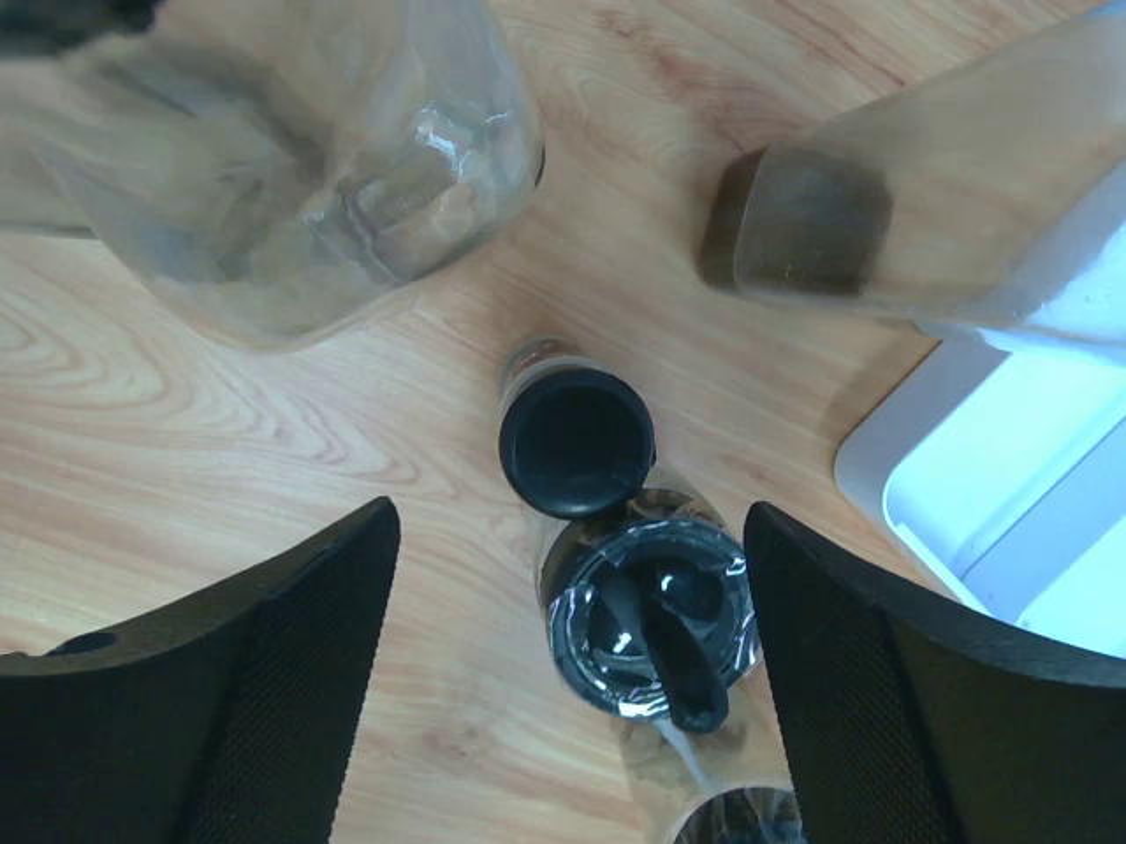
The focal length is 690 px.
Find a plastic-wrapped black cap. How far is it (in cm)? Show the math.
Pixel: (576, 431)
Endpoints: (505, 471), (648, 414)
Size in the image = √((648 − 505)² + (471 − 414)²) = 154 px
Actual size ≈ 4.0 cm
Distance from the camera = focal length × actual size ÷ size in the image = 690 × 4.0 ÷ 154 = 17.9 cm
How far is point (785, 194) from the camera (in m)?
0.206
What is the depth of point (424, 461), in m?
0.280
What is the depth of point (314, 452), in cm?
27.4
